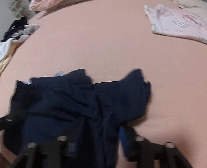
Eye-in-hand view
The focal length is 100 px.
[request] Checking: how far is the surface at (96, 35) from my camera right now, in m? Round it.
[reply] Approx. 0.24 meters.
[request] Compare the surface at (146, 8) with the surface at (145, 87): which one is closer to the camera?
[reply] The surface at (145, 87).
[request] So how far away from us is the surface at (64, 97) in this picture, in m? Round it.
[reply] Approx. 0.14 meters.
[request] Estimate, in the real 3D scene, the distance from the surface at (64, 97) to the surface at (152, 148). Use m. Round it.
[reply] Approx. 0.12 meters.
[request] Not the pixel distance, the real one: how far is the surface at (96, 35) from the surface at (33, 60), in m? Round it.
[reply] Approx. 0.19 meters.
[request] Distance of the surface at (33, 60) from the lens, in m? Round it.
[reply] Approx. 0.25 meters.
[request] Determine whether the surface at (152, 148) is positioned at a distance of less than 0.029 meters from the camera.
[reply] No.
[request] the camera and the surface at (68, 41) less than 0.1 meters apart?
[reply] No.
